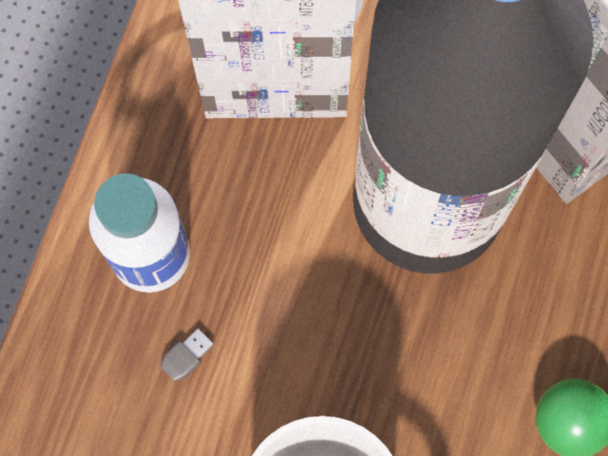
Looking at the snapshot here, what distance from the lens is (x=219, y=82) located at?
685 mm

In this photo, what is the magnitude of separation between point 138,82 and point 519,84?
32.9cm

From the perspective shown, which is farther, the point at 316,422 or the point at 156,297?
the point at 156,297

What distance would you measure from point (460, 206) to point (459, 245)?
0.077m

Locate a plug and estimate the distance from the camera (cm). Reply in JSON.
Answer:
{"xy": [185, 356], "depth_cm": 69.5}

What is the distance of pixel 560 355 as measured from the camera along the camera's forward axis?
0.703 m

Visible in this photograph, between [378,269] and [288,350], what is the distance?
0.069 meters

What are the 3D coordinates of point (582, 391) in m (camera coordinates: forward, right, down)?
(0.659, 0.146, 0.086)

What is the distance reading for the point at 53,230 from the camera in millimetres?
723

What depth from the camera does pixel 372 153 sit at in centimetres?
58.4

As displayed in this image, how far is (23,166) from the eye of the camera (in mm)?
1569

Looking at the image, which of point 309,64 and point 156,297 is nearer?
point 309,64

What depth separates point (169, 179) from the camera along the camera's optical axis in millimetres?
731

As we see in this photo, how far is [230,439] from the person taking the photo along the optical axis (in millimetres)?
692

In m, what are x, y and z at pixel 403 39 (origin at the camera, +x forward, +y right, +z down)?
(0.482, 0.038, -0.072)

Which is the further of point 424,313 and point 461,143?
point 424,313

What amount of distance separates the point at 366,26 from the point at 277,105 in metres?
0.081

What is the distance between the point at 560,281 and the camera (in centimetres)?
71.4
